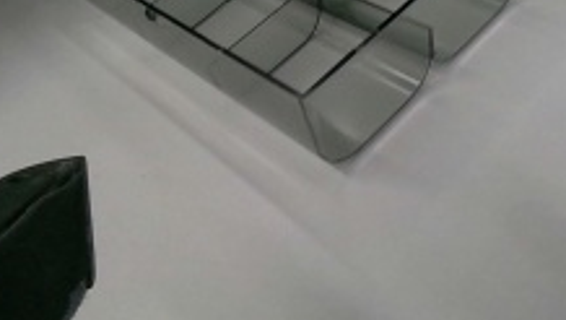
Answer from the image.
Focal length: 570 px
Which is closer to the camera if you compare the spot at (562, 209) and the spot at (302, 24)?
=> spot at (562, 209)
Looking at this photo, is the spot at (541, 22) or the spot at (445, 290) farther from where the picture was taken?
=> spot at (541, 22)
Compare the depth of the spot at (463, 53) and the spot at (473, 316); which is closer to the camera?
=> spot at (473, 316)
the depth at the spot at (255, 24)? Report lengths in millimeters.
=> 266
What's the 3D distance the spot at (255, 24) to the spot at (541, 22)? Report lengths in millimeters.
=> 126
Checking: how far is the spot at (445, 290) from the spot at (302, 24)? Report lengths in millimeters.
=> 138
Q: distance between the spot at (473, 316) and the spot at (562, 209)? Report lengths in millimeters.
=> 46
